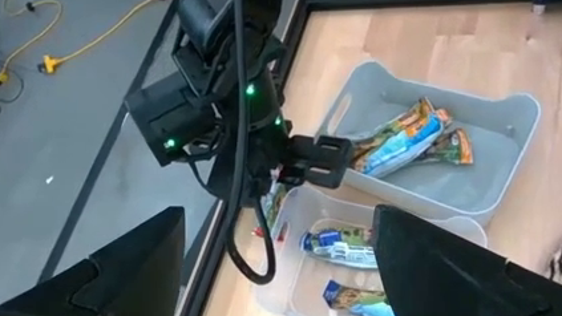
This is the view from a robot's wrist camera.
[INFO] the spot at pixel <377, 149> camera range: 53 centimeters.
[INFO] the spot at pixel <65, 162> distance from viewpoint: 198 centimeters.
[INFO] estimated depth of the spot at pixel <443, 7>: 63 centimeters.
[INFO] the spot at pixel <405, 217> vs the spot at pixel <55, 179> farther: The spot at pixel <55, 179>.
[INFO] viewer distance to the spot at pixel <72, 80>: 229 centimeters.
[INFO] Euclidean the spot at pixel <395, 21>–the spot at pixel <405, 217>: 60 centimeters.
